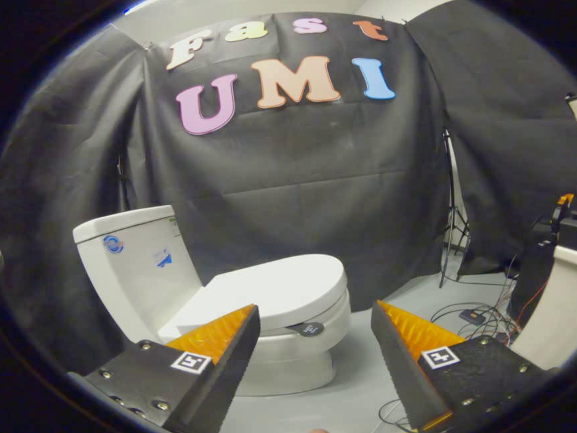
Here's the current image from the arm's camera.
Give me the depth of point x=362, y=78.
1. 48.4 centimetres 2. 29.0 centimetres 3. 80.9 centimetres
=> 3
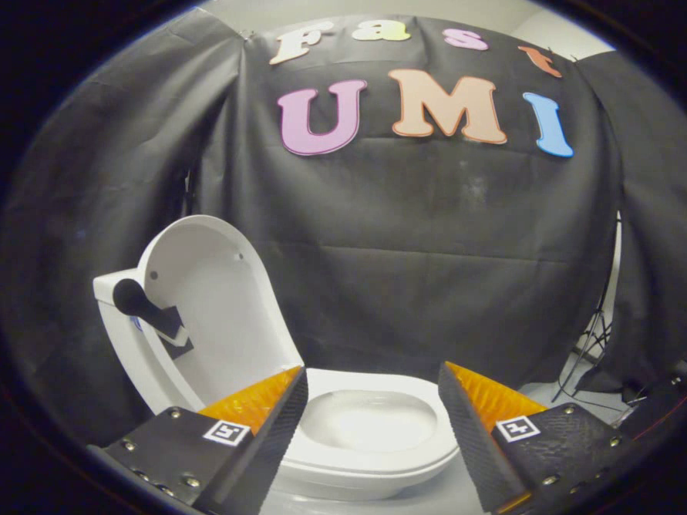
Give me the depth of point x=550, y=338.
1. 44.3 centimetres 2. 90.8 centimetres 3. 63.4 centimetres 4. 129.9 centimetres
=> 3
